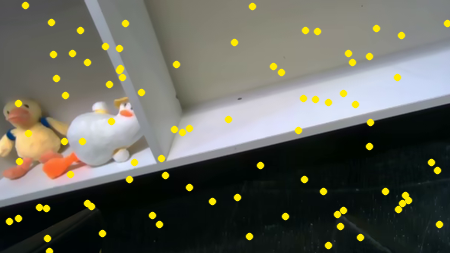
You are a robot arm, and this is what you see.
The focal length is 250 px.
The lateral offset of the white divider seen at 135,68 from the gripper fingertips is 10.8 cm left.
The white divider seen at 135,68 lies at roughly 29.8 cm from the camera.
